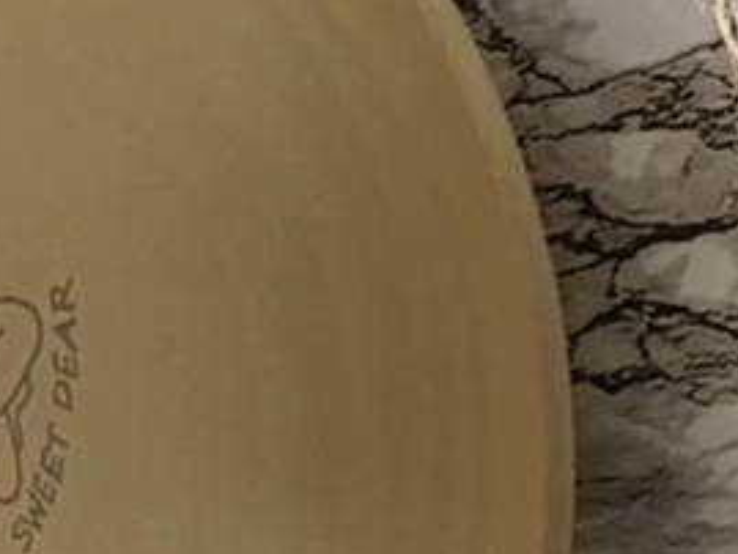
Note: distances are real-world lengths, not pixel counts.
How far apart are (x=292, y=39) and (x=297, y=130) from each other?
12 mm

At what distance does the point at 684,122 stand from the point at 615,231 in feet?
0.05

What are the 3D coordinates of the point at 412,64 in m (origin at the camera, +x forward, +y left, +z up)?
(0.111, -0.005, 0.026)

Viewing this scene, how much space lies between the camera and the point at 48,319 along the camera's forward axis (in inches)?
5.28

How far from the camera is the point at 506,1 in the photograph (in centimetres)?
11.5

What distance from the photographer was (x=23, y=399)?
137mm

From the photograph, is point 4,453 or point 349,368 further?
point 4,453

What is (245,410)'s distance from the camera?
12.5 centimetres

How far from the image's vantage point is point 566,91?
0.375ft

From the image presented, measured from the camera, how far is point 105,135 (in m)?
0.13

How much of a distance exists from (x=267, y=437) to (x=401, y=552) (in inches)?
0.94

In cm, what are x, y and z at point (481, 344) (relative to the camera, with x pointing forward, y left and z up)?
(11.1, -1.4, -0.8)

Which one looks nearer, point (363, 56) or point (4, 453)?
point (363, 56)

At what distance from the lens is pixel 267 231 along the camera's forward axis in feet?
0.40

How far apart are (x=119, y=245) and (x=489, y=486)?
6.1 centimetres

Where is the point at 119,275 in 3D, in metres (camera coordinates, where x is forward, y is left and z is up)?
(0.129, 0.036, 0.000)

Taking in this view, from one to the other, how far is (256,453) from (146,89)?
2.05 inches

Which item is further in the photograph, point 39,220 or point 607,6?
point 39,220

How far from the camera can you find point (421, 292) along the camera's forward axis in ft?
0.37

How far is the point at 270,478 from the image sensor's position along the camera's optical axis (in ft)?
0.41

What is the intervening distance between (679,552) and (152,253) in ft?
0.27
